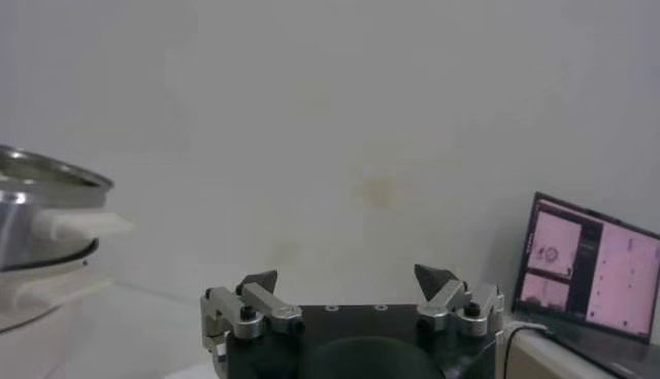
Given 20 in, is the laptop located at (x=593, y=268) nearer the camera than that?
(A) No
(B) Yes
A
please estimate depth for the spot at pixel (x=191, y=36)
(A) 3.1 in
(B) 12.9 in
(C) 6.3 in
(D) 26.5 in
D
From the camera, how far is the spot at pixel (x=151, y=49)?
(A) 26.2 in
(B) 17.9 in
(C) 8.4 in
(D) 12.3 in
A
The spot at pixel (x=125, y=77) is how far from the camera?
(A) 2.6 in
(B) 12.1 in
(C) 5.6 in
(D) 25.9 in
D
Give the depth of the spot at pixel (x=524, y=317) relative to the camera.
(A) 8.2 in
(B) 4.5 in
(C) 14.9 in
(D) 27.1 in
D
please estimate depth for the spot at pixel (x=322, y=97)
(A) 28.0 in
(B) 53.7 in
A
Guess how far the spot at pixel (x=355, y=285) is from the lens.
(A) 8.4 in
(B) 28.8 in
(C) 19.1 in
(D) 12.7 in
B
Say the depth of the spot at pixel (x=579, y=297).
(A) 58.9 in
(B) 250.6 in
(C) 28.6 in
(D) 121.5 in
C
